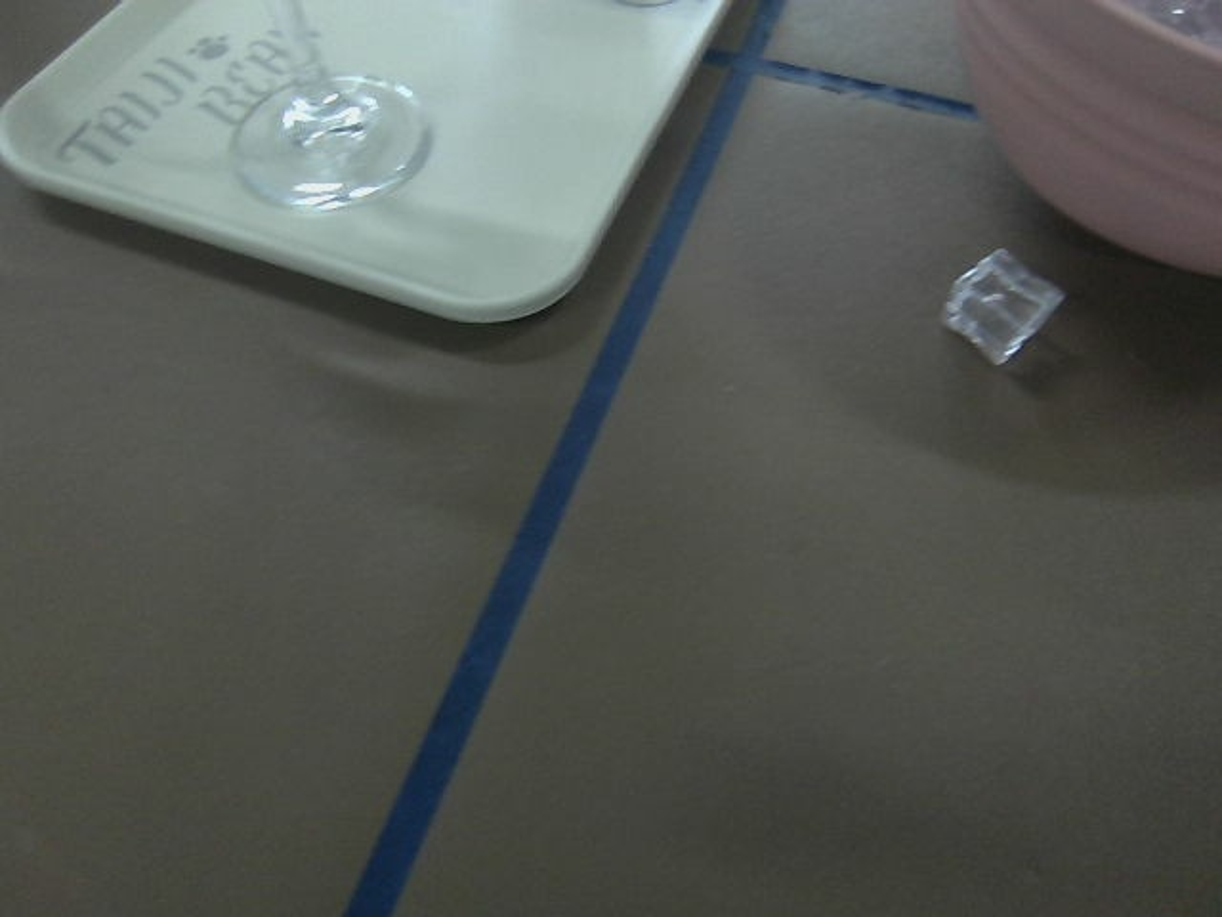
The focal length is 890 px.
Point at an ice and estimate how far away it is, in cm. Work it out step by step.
Position in the image: (999, 304)
Edge pixels: (962, 276), (1034, 332)
Span in the image = √((1034 − 962)² + (332 − 276)²) = 91 px
True span ≈ 2.9 cm
Depth = focal length × true span / span in the image = 890 × 2.9 / 91 = 28.4 cm
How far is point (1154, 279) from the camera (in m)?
0.296
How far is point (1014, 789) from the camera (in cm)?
21.5
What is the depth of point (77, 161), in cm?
33.0
